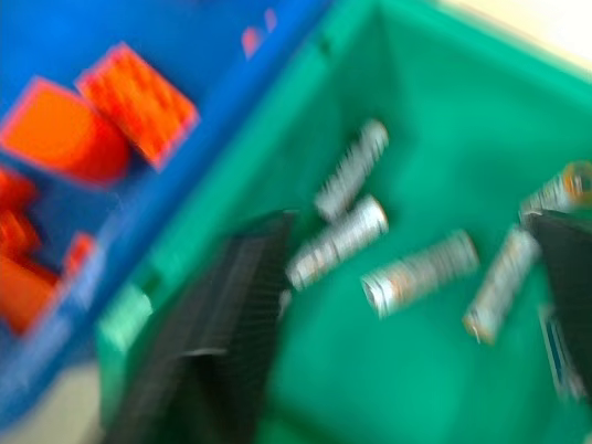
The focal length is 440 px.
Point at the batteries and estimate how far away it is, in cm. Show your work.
Position in the image: (419, 270)
Edge pixels: (368, 300), (474, 246)
Apparent size = √((474 - 368)² + (300 - 246)²) = 119 px
Physical size ≈ 5.2 cm
Depth = focal length · physical size / apparent size = 440 · 5.2 / 119 = 19.2 cm
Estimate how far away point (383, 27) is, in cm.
15.8
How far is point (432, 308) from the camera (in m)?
0.187
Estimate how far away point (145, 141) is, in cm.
19.9
